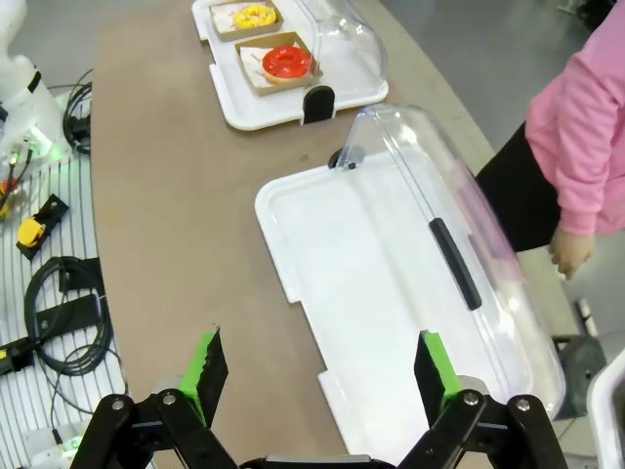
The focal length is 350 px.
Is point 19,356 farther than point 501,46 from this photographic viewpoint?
No

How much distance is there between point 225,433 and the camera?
0.412m

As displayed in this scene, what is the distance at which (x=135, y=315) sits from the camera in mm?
452

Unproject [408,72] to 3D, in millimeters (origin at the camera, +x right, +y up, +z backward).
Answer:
(569, 1019, -1890)

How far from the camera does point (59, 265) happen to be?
578 mm

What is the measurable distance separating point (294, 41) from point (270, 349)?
583mm

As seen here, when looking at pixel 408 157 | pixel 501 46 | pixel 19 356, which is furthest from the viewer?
pixel 501 46

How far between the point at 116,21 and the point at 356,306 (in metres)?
0.875

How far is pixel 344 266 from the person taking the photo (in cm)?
50.1

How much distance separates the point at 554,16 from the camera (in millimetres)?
2708

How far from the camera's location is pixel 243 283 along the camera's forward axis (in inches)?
19.10

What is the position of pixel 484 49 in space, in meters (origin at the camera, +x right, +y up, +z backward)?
(1.287, 1.458, -2.155)

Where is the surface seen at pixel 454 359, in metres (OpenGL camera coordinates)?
(0.206, -0.168, -0.470)

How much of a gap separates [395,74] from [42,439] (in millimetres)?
2205

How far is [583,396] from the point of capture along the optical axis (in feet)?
3.183

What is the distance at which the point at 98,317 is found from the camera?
0.565m

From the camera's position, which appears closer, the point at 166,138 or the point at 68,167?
the point at 166,138

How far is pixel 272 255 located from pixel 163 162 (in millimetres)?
251

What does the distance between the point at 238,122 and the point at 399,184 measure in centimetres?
28.2

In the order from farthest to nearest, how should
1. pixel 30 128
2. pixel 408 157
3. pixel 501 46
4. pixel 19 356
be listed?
pixel 501 46 > pixel 30 128 > pixel 19 356 > pixel 408 157

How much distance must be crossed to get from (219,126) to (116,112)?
215 mm

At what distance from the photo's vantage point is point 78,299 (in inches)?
22.37
